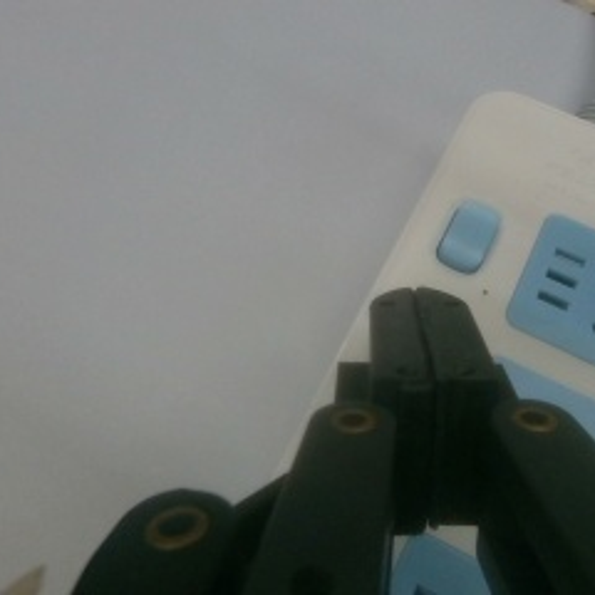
the blue switch_width (cm): 1.3
depth reading for the blue switch (cm): 13.9
d(the blue switch located at (467, 234), the white power strip located at (573, 271)) (cm): 2.9
the white power strip camera depth (cm): 13.7
